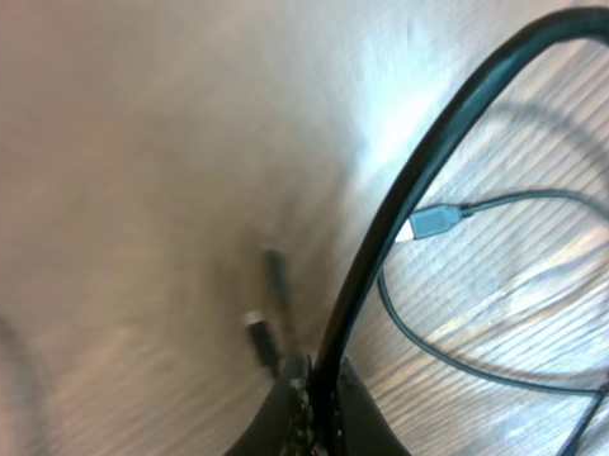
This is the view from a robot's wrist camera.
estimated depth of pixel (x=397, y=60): 229 millimeters.
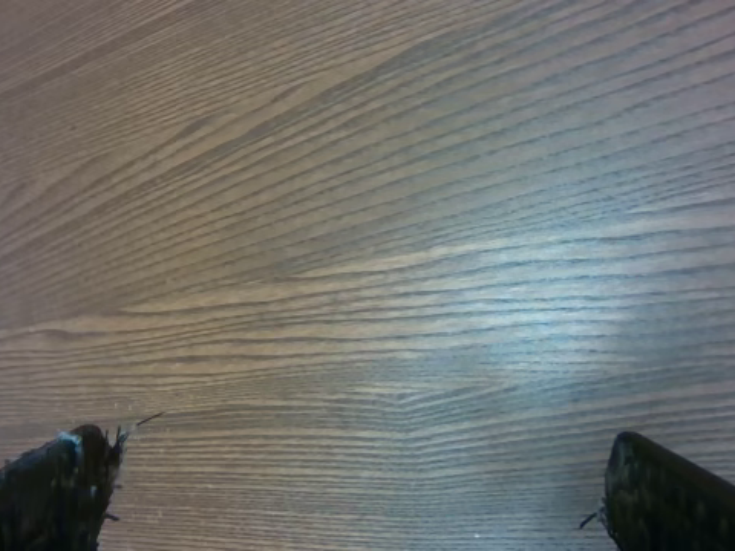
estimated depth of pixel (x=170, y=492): 306 millimeters.
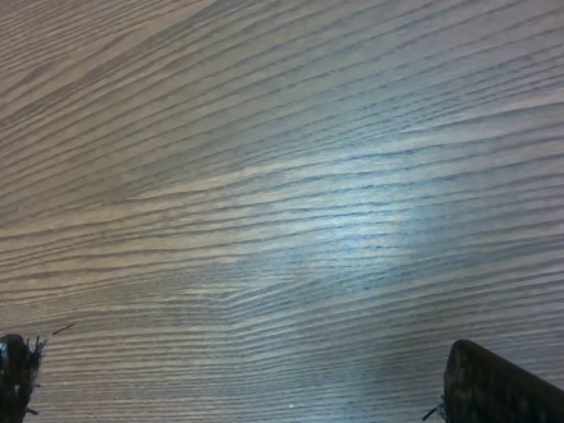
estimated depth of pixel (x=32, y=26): 311 millimeters.
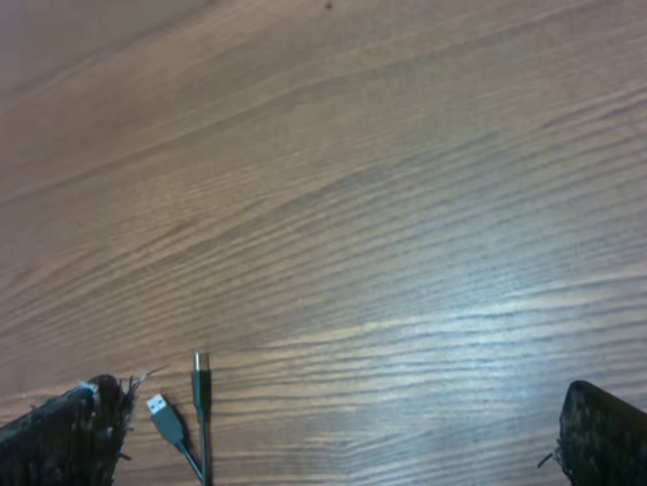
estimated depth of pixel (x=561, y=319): 261 millimeters.
